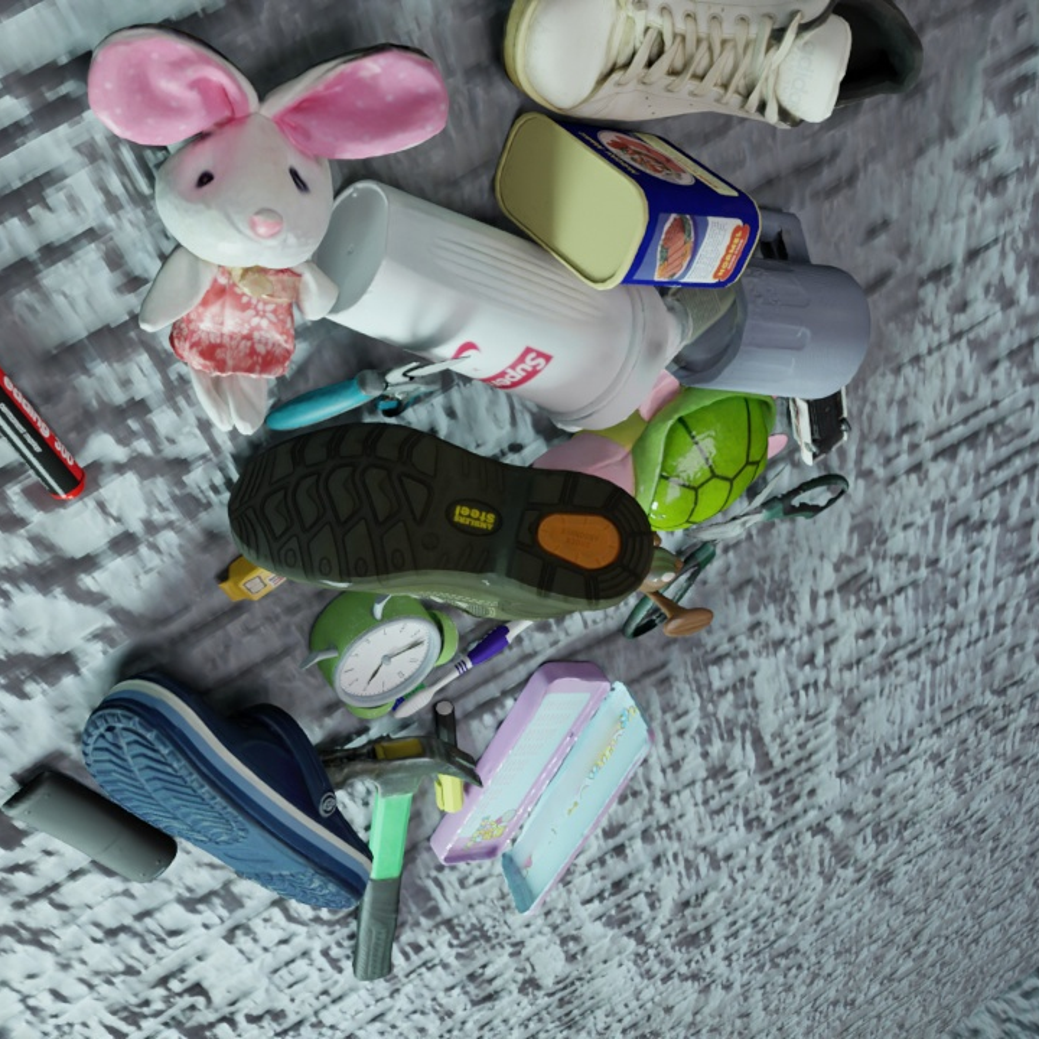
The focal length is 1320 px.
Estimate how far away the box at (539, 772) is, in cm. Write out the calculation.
Edge pixels: (581, 662), (452, 865)
Physical span parallel to the image plane ≈ 19.5 cm
Span in pixels = √((581 − 452)² + (865 − 662)²) = 241 px
Depth = focal length × physical span ÷ span in pixels = 1320 × 19.5 ÷ 241 = 106.8 cm
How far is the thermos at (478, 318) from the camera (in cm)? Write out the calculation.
Edge pixels: (319, 246), (658, 378)
Physical span parallel to the image plane ≈ 20.0 cm
Span in pixels = √((658 − 319)² + (378 − 246)²) = 364 px
Depth = focal length × physical span ÷ span in pixels = 1320 × 20.0 ÷ 364 = 72.5 cm
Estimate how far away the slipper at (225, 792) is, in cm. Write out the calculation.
Edge pixels: (95, 708), (371, 866)
Physical span parallel to the image plane ≈ 20.9 cm
Span in pixels = √((371 − 95)² + (866 − 708)²) = 318 px
Depth = focal length × physical span ÷ span in pixels = 1320 × 20.9 ÷ 318 = 86.8 cm
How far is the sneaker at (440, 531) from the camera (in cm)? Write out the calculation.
Edge pixels: (236, 480), (653, 563)
Physical span parallel to the image plane ≈ 24.9 cm
Span in pixels = √((653 − 236)² + (563 − 480)²) = 425 px
Depth = focal length × physical span ÷ span in pixels = 1320 × 24.9 ÷ 425 = 77.3 cm
